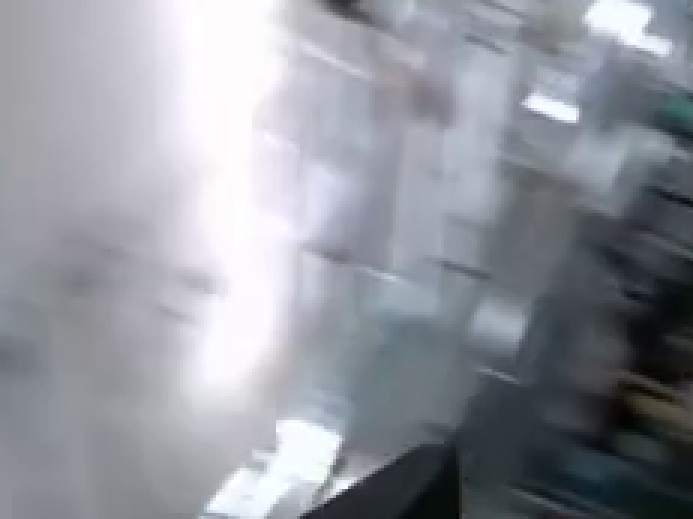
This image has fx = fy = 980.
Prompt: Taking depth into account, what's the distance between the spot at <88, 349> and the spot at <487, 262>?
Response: Approx. 186.9 centimeters.

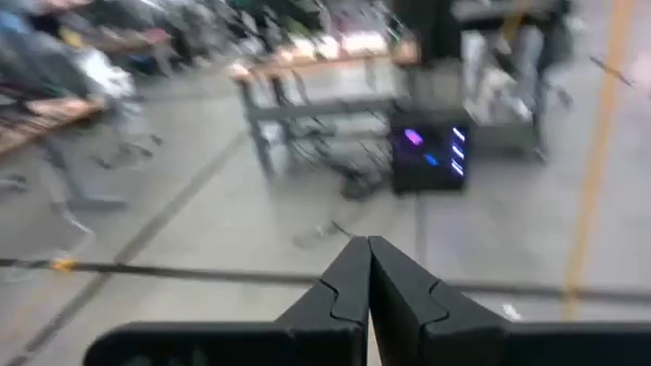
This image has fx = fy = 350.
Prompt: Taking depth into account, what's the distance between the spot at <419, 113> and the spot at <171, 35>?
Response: Approx. 392.9 centimeters.

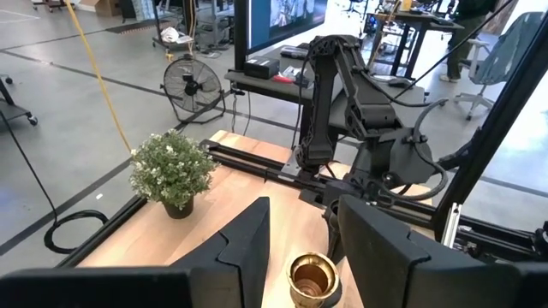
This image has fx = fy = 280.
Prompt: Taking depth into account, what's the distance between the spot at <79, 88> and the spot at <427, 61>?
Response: Approx. 439.8 centimeters.

